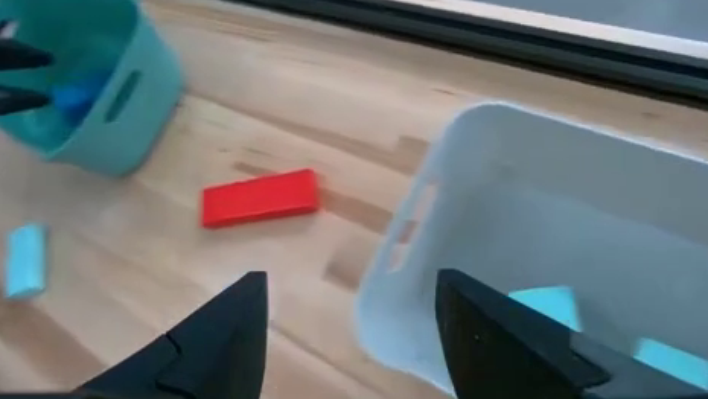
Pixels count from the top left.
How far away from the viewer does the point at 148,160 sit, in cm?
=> 41.8
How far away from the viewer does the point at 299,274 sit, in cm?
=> 34.1
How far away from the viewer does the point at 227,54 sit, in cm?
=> 43.0
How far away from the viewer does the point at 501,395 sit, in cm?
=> 7.9
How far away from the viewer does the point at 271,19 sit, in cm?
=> 42.8
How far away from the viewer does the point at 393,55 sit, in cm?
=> 37.7
